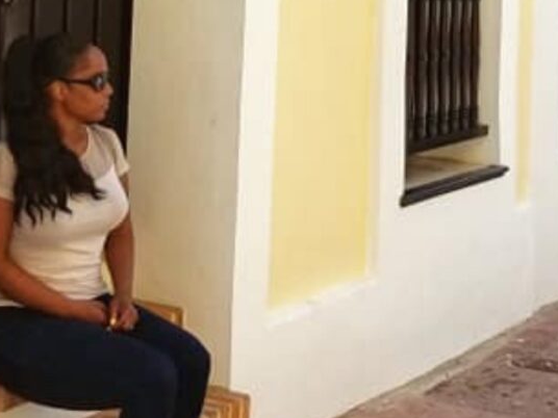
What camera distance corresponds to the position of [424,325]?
6.91 meters

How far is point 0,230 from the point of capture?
176 inches

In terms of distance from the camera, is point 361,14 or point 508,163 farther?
point 508,163

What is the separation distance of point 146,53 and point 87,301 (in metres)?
1.22

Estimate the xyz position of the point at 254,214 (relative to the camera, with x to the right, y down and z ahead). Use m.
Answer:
(-0.08, 0.02, 5.53)

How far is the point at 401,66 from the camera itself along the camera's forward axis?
21.9ft

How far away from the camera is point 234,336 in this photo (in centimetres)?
545

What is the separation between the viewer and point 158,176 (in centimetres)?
555

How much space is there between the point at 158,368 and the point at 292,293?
161cm

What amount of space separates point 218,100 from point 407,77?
1886mm

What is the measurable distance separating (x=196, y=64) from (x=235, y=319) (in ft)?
2.87

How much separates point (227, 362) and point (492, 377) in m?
1.93

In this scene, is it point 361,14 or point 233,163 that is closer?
point 233,163

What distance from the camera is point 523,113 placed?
810 centimetres

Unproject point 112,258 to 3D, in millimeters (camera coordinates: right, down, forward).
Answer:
(-506, 152, 4906)

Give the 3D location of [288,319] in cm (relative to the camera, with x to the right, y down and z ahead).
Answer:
(4, 40, 583)

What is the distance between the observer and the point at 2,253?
445 centimetres

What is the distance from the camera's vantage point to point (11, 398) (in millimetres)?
4710

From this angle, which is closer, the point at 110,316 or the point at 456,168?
the point at 110,316

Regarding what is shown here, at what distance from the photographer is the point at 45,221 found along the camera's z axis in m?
4.55

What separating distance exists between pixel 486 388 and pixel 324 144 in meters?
1.41

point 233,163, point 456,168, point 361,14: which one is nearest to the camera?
point 233,163

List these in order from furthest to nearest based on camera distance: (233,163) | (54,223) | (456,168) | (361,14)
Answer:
(456,168) > (361,14) > (233,163) > (54,223)
